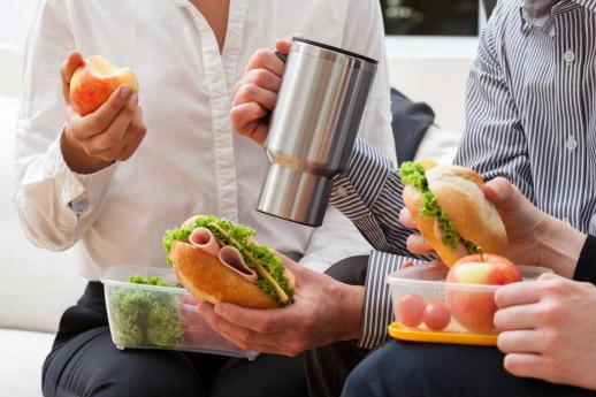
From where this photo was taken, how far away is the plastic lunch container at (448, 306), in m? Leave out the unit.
1.68

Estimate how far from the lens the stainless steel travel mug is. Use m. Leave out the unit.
1.84

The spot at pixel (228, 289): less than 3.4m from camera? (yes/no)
yes

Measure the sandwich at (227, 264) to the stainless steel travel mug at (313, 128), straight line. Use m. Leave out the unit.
0.17

